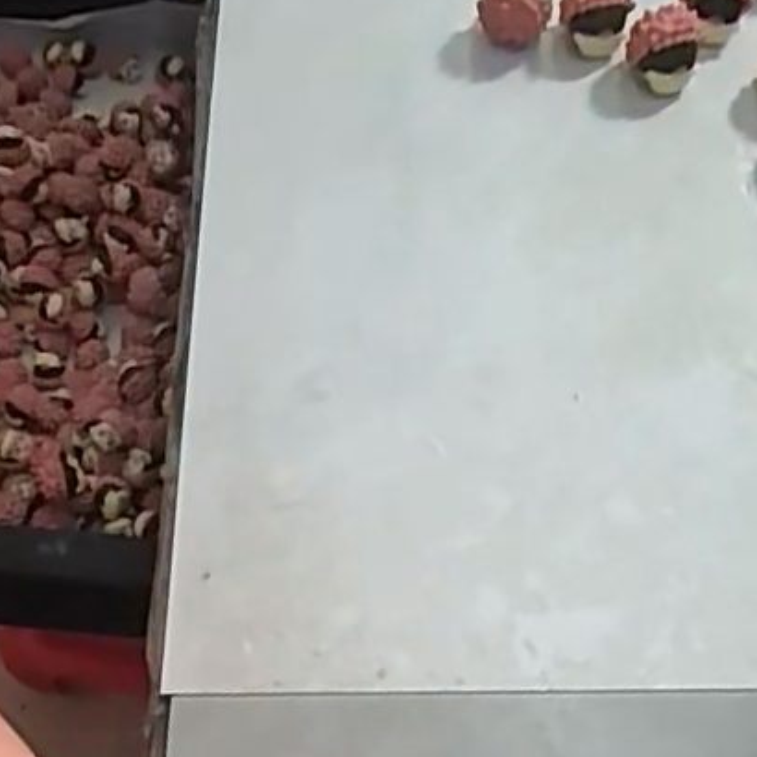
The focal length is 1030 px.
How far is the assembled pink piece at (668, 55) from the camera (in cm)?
28.5
